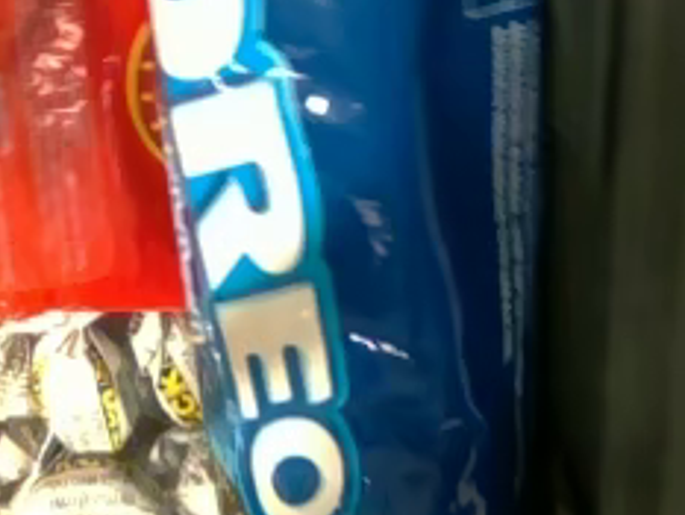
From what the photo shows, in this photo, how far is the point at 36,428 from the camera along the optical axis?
0.156 m

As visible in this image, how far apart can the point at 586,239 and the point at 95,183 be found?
0.060 m

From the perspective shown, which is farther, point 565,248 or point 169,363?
point 169,363

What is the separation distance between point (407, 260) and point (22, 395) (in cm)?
7.9

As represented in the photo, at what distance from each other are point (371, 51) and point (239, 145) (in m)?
0.017

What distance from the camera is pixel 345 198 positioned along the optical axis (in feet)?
0.349

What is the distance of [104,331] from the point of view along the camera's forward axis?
15.1cm

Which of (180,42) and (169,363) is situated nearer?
(180,42)

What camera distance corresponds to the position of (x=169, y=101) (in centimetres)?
10.6

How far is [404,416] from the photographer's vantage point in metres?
0.115

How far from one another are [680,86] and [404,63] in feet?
0.081

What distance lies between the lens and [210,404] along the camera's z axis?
0.404ft

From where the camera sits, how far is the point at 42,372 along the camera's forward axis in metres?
0.154

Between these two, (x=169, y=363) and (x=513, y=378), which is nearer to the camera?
(x=513, y=378)

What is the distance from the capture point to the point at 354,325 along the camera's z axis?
111mm

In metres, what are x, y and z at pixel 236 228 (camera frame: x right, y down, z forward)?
(-0.012, -0.003, 0.109)

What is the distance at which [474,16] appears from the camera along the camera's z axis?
100 millimetres

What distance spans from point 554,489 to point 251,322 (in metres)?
0.041

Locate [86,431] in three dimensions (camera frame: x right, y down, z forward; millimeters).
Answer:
(-43, 29, 157)

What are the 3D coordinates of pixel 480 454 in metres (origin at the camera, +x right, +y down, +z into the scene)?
(0.015, 0.023, 0.118)

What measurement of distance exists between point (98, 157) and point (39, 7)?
2.0cm
